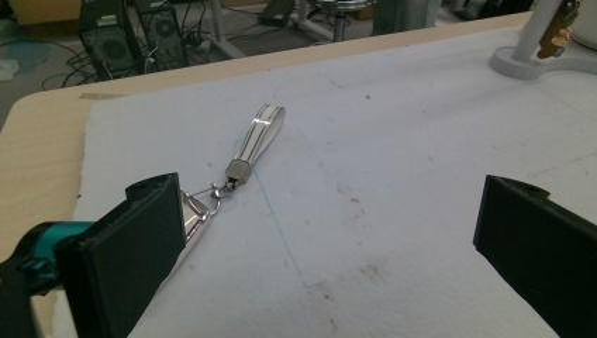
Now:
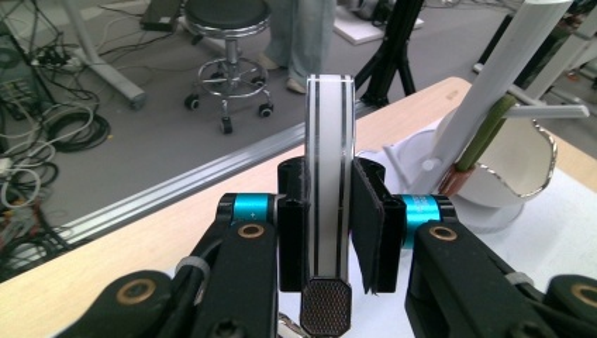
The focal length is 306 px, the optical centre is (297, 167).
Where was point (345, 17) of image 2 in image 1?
[447, 18]
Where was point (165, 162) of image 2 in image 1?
hidden
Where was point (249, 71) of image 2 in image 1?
hidden
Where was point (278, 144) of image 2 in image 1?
hidden
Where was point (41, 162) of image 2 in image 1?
hidden
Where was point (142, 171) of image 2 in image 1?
hidden
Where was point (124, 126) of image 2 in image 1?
hidden
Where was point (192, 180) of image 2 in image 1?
hidden
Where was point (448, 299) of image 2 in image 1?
on the gripper
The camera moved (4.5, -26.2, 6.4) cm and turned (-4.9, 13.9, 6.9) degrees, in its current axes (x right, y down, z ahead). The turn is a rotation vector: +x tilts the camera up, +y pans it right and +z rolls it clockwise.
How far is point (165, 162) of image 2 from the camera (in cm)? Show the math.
Match in image 1: hidden, so can't triangulate
Estimated depth: about 117.0 cm
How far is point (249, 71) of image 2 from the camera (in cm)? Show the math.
Match in image 1: hidden, so can't triangulate
Estimated depth: about 151.0 cm
